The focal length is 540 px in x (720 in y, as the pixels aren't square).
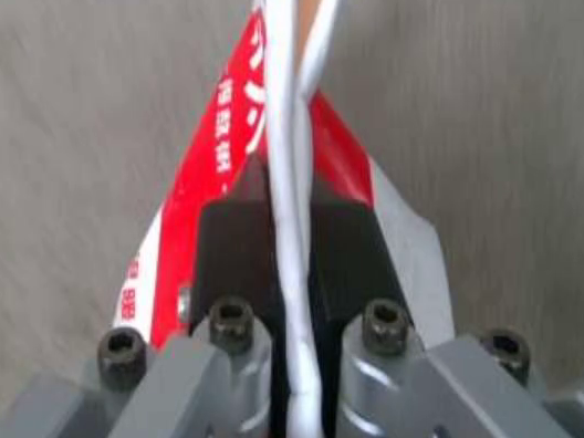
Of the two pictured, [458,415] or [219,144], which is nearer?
[458,415]

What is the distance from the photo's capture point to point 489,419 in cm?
7.2

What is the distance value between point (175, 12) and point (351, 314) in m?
0.157

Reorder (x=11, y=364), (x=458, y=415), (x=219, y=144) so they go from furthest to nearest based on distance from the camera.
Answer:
1. (x=11, y=364)
2. (x=219, y=144)
3. (x=458, y=415)

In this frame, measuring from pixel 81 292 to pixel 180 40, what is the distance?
0.088 meters

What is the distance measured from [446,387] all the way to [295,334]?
0.032 m

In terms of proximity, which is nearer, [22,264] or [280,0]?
[280,0]

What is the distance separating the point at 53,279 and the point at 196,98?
80 mm

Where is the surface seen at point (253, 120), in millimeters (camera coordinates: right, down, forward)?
(-10, -18, 131)

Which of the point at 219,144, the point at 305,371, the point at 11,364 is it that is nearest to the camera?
the point at 305,371

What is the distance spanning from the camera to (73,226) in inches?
8.28

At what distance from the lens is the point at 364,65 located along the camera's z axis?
0.225 meters

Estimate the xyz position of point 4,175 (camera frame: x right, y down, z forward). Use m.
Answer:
(-0.119, -0.013, 0.209)

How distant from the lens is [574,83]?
0.762ft

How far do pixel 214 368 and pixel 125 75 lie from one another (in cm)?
16.2

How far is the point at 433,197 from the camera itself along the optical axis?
0.729ft

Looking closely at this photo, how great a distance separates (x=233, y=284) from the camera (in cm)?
10.0

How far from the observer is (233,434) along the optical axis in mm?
87

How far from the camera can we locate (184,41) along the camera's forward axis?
221 mm

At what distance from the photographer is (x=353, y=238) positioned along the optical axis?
0.114m

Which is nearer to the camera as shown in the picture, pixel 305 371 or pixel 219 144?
pixel 305 371

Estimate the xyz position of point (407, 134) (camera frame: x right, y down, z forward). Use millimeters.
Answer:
(46, -26, 224)

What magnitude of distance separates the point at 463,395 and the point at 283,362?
36mm
